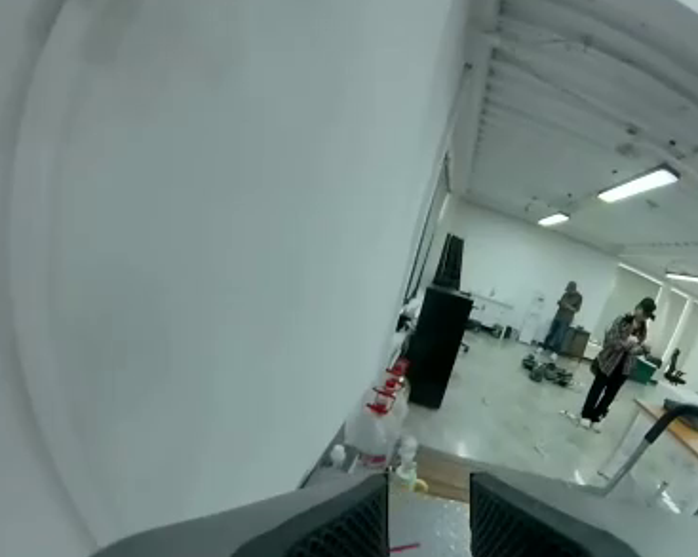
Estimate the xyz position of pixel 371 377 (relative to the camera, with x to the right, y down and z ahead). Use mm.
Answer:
(131, 637, 1792)

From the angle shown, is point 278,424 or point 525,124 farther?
point 525,124

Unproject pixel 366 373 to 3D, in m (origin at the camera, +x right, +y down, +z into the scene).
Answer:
(0.083, 0.537, 1.581)

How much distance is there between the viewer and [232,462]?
19.82 inches

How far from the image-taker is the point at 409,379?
2.308 metres

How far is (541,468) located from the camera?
150.2 centimetres

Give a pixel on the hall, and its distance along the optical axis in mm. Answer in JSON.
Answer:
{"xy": [607, 364], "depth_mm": 2178}

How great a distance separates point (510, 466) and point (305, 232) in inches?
81.48

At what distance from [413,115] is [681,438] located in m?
2.328

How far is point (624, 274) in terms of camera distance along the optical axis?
392.1 centimetres

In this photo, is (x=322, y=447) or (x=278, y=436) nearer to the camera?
(x=278, y=436)

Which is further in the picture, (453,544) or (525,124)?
(525,124)

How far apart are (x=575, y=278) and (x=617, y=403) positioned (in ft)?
8.203

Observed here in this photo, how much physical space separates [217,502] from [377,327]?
3.996ft

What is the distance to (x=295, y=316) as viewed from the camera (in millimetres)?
657

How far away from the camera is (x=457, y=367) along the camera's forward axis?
10.895ft

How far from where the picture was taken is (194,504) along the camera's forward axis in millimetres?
396

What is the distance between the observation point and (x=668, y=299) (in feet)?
11.248
